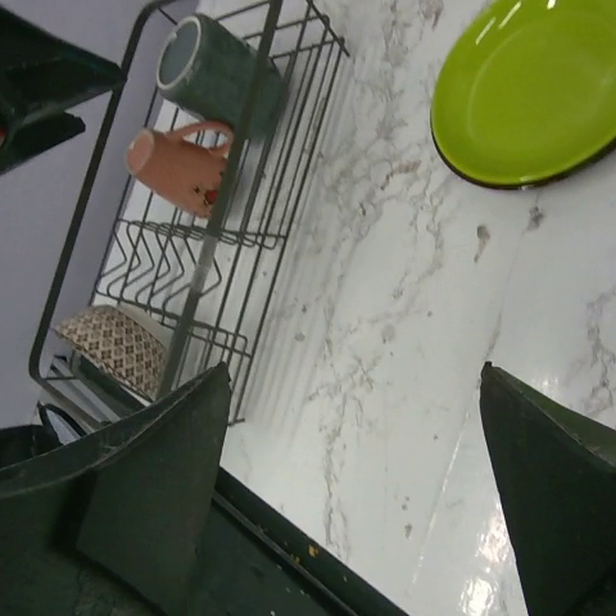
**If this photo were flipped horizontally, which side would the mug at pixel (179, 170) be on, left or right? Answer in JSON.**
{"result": "right"}

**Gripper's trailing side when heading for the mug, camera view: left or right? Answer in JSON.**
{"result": "right"}

